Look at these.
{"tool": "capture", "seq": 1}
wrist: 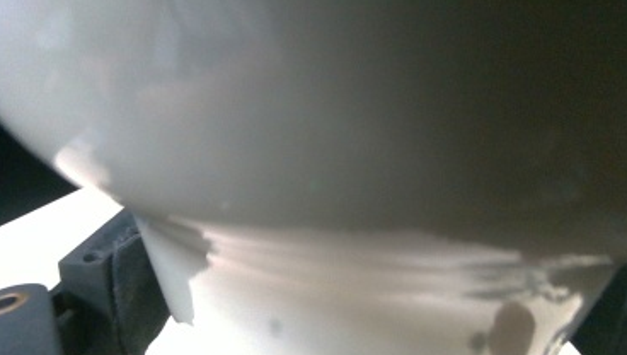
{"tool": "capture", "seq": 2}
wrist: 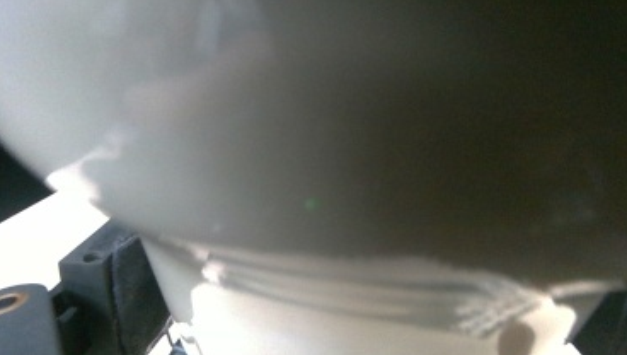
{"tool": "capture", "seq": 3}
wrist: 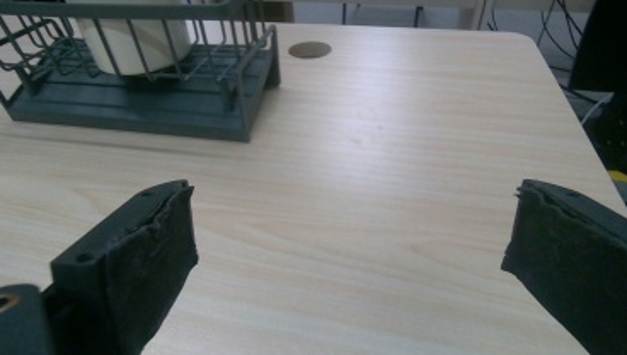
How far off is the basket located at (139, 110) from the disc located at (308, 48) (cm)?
Somewhere around 20.9cm.
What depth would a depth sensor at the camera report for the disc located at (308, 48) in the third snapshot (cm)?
Close to 43.1cm.
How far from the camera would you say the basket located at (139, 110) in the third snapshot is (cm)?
Estimated at 30.9cm.
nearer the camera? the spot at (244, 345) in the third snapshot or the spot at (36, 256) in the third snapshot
The nearer one is the spot at (244, 345) in the third snapshot.
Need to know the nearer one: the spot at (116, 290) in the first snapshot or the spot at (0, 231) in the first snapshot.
The spot at (116, 290) in the first snapshot, it seems.
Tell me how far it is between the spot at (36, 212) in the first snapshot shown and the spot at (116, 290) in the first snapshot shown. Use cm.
~46.6cm
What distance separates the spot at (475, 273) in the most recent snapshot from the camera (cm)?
19.8cm.
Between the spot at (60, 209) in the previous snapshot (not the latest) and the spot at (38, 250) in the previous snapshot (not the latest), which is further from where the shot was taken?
The spot at (60, 209) in the previous snapshot (not the latest) is further.
